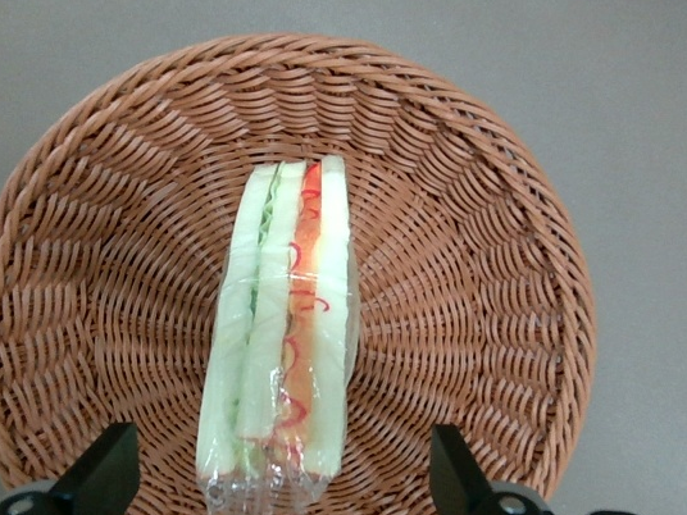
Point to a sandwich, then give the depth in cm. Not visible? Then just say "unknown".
x=285, y=336, 17.6 centimetres
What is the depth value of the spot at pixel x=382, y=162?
approximately 26.7 centimetres
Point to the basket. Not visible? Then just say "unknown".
x=80, y=278
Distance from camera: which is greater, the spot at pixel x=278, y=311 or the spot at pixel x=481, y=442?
the spot at pixel x=481, y=442
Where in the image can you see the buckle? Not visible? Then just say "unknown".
unknown
